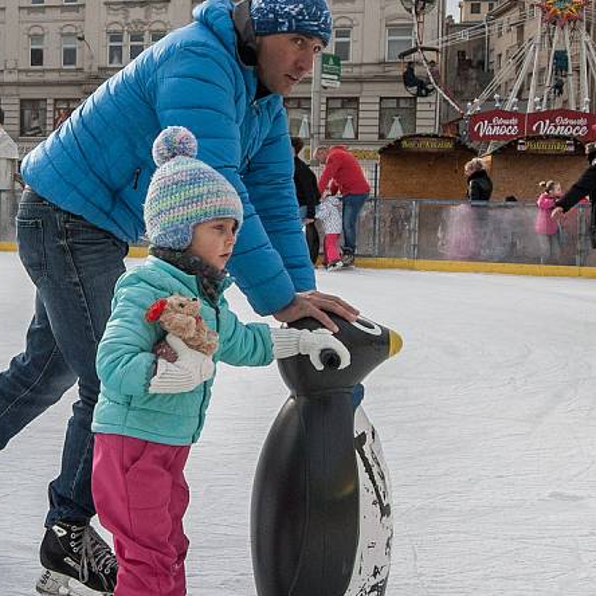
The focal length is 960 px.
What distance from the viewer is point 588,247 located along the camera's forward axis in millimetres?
10967

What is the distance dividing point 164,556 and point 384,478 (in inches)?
17.0

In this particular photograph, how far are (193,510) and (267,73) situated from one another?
1364mm

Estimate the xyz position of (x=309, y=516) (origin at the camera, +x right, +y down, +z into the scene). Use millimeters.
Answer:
(21, 379, 1699)

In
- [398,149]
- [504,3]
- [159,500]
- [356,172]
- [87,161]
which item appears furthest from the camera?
[504,3]

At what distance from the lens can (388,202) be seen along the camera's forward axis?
12.1m

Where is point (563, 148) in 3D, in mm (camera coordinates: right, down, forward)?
(4575, -2580, 16211)

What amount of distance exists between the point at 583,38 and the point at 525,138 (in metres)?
5.66

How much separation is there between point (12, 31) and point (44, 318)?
3562 cm

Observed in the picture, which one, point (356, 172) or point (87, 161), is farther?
point (356, 172)

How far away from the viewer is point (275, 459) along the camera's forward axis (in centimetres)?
175

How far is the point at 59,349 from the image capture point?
6.96 feet

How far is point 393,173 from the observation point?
670 inches

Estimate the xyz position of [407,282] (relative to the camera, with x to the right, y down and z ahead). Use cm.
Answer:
(112, -16, 977)

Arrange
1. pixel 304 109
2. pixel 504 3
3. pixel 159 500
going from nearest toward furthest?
pixel 159 500 → pixel 304 109 → pixel 504 3

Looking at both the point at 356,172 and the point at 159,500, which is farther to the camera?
the point at 356,172

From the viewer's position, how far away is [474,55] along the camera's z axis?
46543mm

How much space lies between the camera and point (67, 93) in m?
34.4

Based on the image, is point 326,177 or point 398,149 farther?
point 398,149

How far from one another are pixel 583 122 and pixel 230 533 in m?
17.1

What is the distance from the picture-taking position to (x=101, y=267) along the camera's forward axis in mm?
1995

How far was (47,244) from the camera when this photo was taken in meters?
2.00

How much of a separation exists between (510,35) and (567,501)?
136 ft
